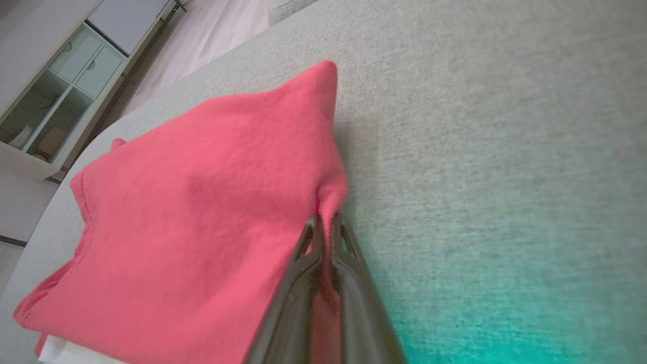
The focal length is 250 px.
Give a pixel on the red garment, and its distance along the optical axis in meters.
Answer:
[202,202], 0.109 meters

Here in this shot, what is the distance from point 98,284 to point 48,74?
2.184 metres

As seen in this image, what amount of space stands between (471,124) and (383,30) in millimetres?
97

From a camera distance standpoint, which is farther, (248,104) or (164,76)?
(164,76)

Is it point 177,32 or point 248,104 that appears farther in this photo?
point 177,32

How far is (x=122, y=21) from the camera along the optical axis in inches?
70.15

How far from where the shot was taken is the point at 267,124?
10.5 cm

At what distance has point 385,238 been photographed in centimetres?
10.1

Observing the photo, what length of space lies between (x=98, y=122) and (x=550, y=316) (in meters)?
2.511

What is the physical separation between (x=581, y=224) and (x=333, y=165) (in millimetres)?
84

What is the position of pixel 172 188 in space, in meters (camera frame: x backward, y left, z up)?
(-0.117, 0.072, 0.006)

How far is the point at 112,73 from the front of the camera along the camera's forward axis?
1722 mm

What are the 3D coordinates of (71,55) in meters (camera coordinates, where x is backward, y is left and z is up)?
(-1.507, 1.629, 0.944)

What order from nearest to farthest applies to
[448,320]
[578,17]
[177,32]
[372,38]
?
[448,320] → [578,17] → [372,38] → [177,32]

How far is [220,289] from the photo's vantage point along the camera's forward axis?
10.0cm

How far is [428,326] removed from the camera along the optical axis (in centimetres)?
8.3

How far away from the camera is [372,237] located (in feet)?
0.339

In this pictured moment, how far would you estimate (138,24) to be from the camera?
189.9 centimetres
